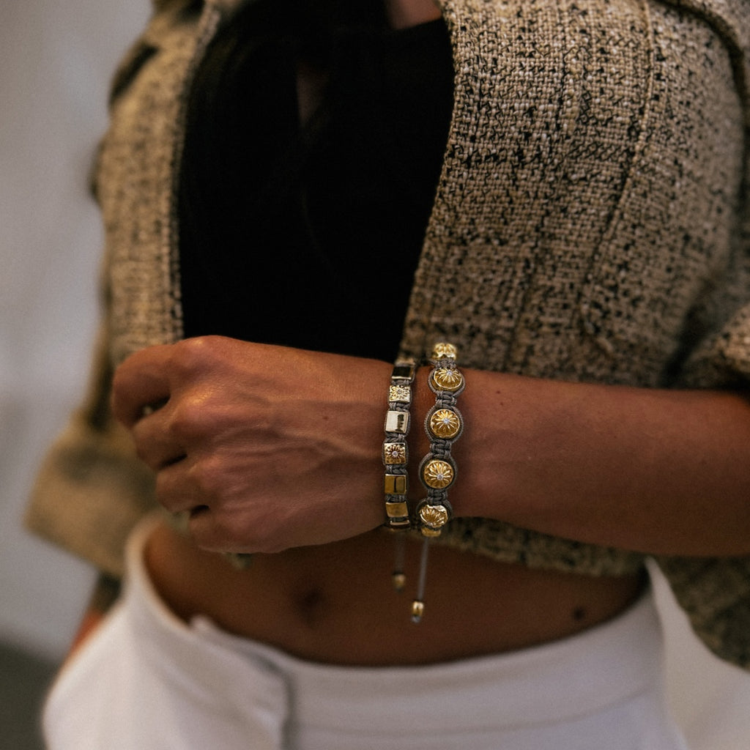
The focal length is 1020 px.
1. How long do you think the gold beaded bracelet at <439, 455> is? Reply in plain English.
I'd guess 7.6 cm.
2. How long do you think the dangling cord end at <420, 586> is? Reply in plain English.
I'd guess 2.5 cm.
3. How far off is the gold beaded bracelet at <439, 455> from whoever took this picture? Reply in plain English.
I'd say 27.7 cm.
